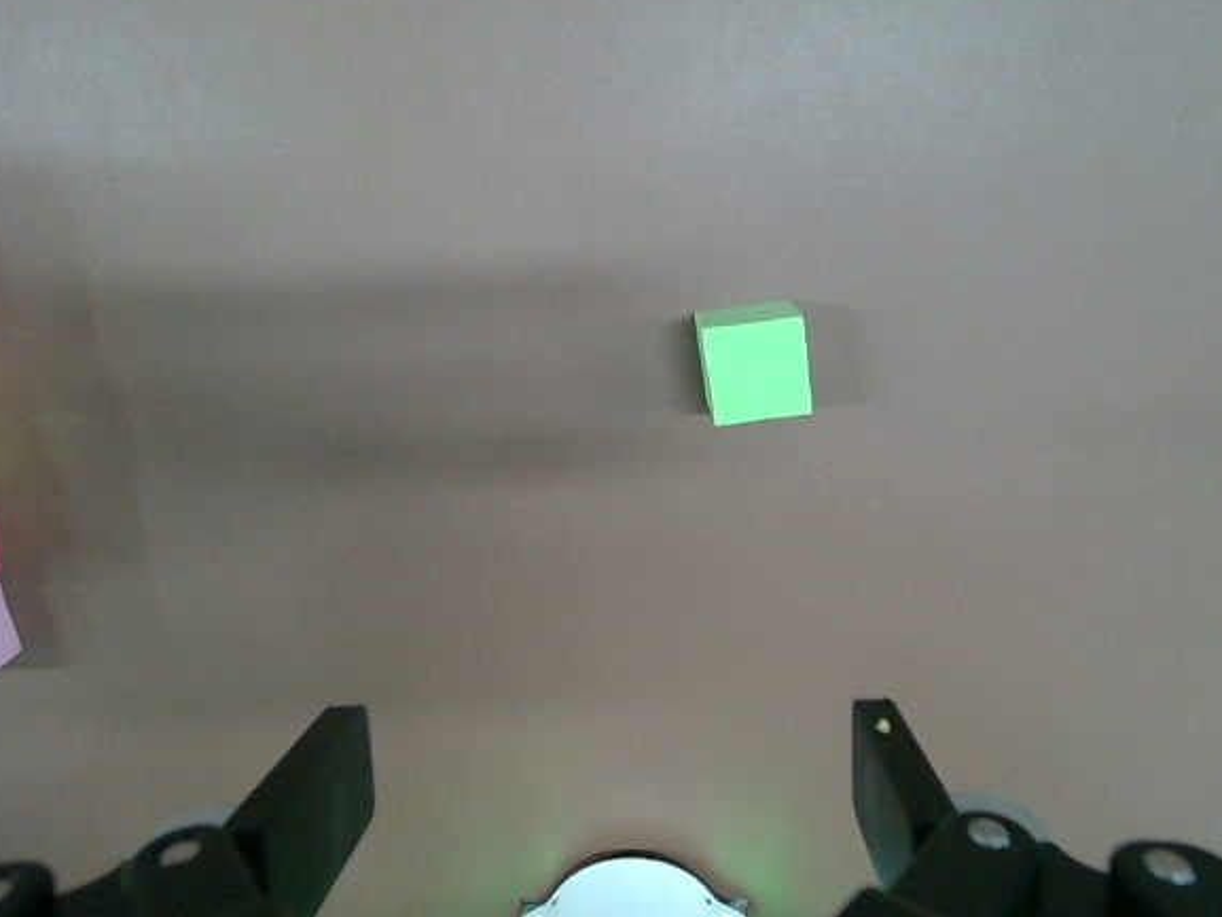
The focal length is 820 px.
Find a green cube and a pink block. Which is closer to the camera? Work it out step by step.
Green cube: at (755, 346), depth ≈ 47.5 cm
Pink block: at (1, 638), depth ≈ 58.5 cm
Depths: 47.5 < 58.5
Closer: green cube
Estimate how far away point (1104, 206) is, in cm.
50.5
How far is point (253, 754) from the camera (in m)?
0.63
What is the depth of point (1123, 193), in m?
0.50
